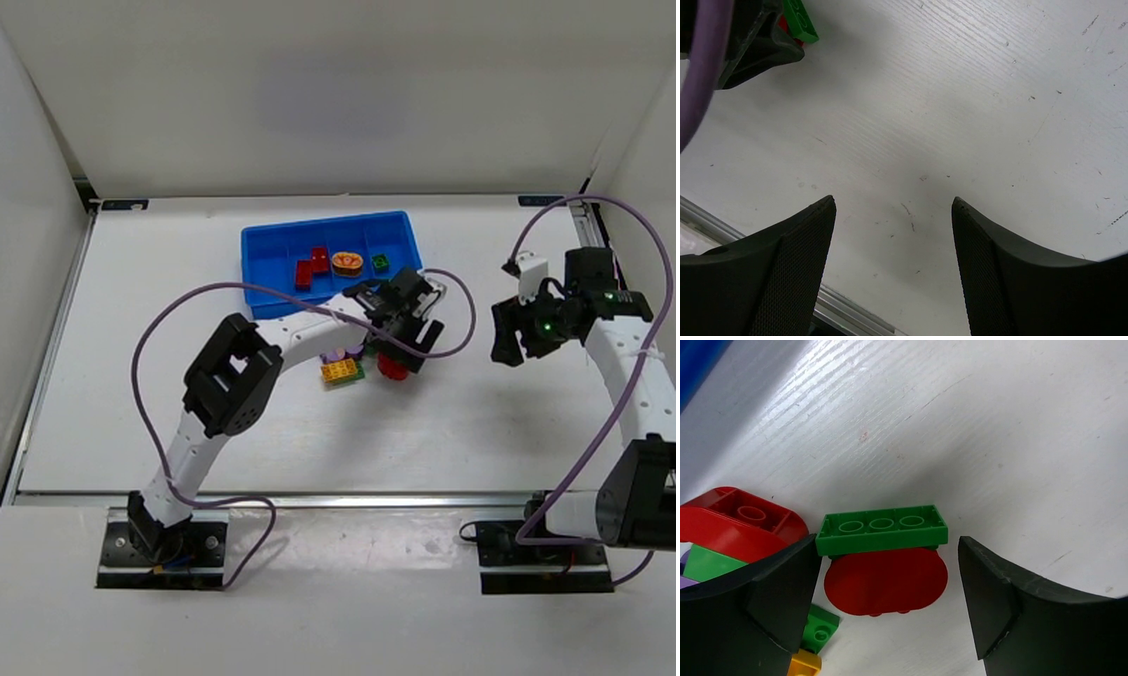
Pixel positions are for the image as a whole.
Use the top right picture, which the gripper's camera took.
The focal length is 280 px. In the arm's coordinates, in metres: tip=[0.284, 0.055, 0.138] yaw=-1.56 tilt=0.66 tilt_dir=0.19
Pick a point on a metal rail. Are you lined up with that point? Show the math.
Metal rail: pixel (849, 311)
Going straight down, the gripper lands at: (916, 158)
Error right in the image ≈ -0.081 m
Error up in the image ≈ -0.197 m
Image right, in the arm's axes = (cos(yaw), sin(yaw)) = (cos(-1.56), sin(-1.56)) = (0.011, -1.000)
Image up, in the arm's axes = (-sin(yaw), cos(yaw)) = (1.000, 0.011)
Move = error right * image right + error up * image up = -0.081 * (0.011, -1.000) + (-0.197) * (1.000, 0.011) = (-0.198, 0.079) m
Target = tip + move = (0.284, 0.055) + (-0.198, 0.079) = (0.086, 0.134) m
Distance to move = sqrt((-0.198)^2 + 0.079^2) = 0.213 m
Lined up (within 0.02 m)? 0.213 >= 0.02, so no
